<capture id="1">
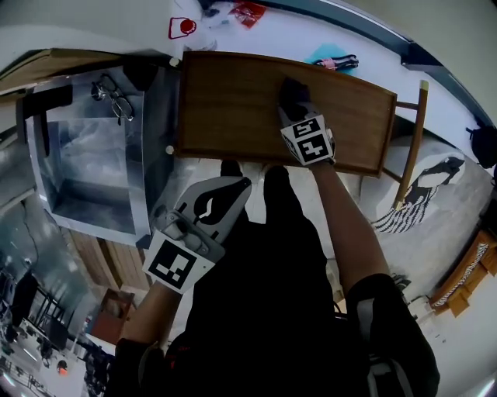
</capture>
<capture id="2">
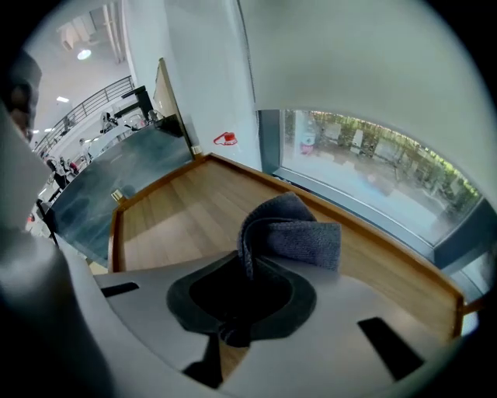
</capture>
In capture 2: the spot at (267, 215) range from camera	10.4 cm
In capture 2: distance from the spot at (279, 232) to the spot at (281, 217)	1.4 cm
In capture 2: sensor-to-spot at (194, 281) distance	5.6 cm
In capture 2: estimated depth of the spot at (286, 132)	51.5 cm
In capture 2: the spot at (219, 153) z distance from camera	34.6 cm
